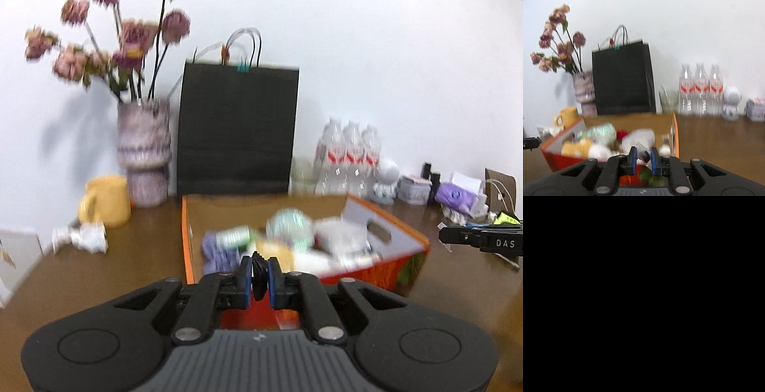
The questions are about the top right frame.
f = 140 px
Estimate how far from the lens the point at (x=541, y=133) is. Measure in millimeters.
Looks like 1054 millimeters.
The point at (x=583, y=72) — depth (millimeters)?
It's roughly 590 millimeters from the lens.
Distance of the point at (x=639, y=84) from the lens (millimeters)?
It's roughly 524 millimeters from the lens.
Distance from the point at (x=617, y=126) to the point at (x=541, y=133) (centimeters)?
115.8 centimeters or so.
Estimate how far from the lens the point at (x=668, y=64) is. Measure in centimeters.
Approximately 58.9 centimeters.
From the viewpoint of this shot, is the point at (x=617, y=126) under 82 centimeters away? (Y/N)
Y
